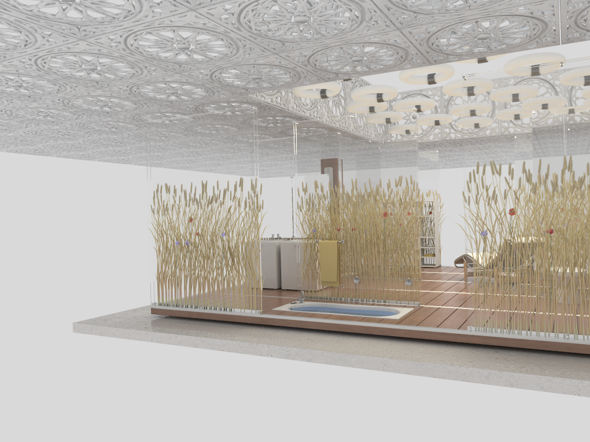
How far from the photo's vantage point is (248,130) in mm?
6398

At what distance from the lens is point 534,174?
4876 mm

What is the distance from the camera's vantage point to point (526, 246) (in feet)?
16.2

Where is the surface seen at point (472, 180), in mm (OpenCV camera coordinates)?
(1785, -409, 5149)

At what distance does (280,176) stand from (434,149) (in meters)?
5.36

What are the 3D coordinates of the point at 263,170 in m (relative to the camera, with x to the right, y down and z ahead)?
(-0.57, -0.91, 9.23)

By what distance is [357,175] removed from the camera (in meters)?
7.05

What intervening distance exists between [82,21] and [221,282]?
361 cm

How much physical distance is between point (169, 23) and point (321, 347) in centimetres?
342

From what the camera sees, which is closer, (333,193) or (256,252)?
(256,252)

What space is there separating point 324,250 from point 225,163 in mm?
1861

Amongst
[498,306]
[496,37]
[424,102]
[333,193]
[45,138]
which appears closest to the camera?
[496,37]

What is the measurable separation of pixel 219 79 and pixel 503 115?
10.0 ft

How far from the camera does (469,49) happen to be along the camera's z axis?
4.95 metres

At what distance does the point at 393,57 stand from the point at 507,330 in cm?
294

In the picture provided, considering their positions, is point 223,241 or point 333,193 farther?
point 333,193

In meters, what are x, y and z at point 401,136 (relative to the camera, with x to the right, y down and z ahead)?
(1.40, -1.12, 6.75)

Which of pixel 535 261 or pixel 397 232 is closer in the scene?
pixel 535 261

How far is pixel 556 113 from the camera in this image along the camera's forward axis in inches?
188

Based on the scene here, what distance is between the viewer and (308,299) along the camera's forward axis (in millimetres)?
7437

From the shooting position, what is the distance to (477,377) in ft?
14.8

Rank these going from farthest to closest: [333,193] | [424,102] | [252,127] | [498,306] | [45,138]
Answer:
[45,138] → [424,102] → [333,193] → [252,127] → [498,306]

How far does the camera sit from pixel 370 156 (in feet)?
22.8
